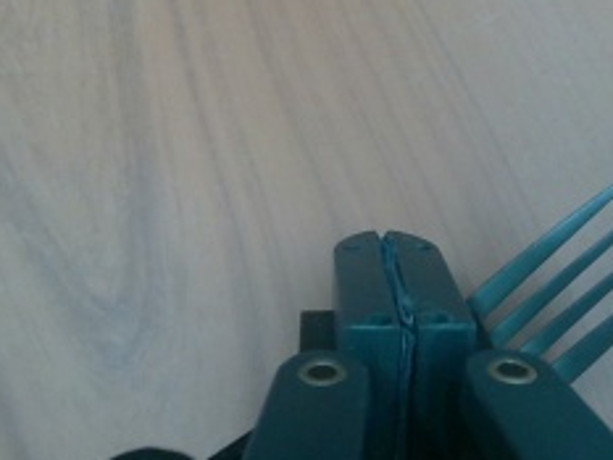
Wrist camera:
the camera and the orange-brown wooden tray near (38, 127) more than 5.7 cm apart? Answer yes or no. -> yes
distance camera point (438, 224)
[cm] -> about 11.6 cm
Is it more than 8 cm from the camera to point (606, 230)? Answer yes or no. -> yes
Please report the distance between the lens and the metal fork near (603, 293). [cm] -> about 11.0 cm
